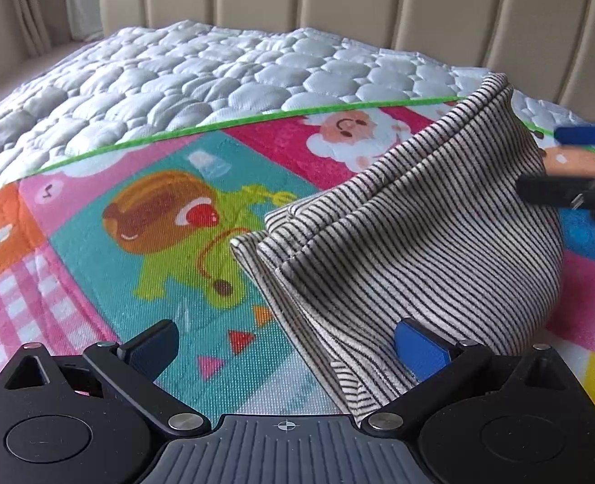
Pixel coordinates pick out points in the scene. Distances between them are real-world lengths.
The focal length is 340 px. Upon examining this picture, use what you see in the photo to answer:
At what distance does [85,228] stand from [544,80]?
0.752m

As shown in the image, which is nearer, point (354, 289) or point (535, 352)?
point (535, 352)

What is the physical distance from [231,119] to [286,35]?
1.065 ft

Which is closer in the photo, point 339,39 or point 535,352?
point 535,352

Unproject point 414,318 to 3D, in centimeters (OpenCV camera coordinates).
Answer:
(5.1, 3.3, 13.8)

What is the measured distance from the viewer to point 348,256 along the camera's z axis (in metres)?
0.141

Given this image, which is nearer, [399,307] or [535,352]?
[535,352]

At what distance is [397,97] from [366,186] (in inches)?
12.64

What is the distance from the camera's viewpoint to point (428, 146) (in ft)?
0.475

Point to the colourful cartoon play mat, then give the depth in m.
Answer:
(176, 214), 0.237 m

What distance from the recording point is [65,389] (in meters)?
0.062

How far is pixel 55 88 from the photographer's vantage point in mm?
396

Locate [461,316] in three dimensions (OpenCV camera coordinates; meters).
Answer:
(0.073, 0.033, 0.135)

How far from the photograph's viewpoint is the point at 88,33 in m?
1.003

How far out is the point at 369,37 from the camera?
21.35 inches

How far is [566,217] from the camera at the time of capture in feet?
0.862

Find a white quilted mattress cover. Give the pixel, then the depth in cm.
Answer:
[194,73], 41.6 cm

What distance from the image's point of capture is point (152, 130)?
320 millimetres

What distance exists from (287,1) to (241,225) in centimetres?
53.4
